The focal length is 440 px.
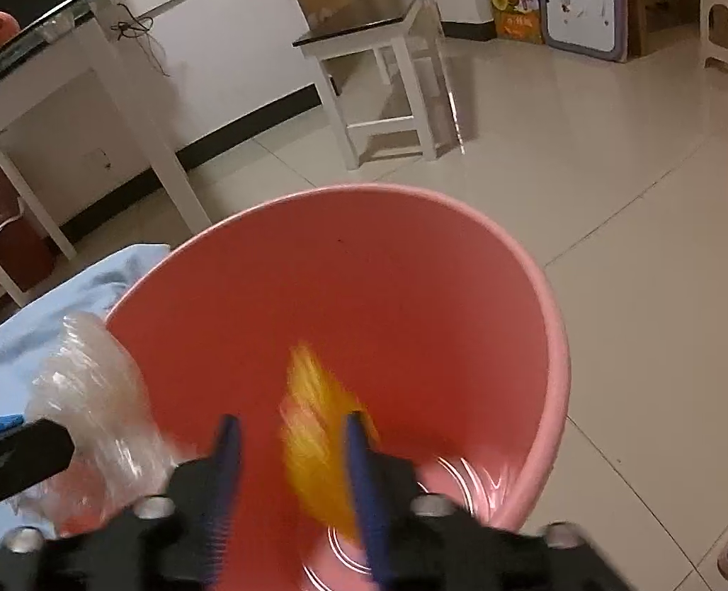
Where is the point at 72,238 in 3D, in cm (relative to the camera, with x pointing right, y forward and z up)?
(-129.3, 163.6, 27.5)

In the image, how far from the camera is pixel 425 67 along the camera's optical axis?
1.921 meters

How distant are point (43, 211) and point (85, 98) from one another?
1.667 ft

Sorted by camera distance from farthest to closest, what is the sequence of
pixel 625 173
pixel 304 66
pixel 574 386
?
pixel 304 66, pixel 625 173, pixel 574 386

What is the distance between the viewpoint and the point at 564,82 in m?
1.540

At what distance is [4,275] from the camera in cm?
134.0

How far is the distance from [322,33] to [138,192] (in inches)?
44.39

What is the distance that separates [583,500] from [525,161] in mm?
947

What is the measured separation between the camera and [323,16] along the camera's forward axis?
2728 mm

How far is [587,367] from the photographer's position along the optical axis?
69.5cm

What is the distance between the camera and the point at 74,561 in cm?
5.3

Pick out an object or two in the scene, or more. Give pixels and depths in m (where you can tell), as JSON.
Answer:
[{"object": "pink basin", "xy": [541, 291], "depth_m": 0.143}, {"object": "blurred yellow wrapper", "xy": [320, 453]}]

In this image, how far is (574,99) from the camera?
1.413m

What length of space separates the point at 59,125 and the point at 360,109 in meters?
1.290

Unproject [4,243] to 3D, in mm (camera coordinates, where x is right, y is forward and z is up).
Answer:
(-1468, 1349, 242)

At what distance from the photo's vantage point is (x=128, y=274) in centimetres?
28.7

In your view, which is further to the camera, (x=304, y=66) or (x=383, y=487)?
(x=304, y=66)
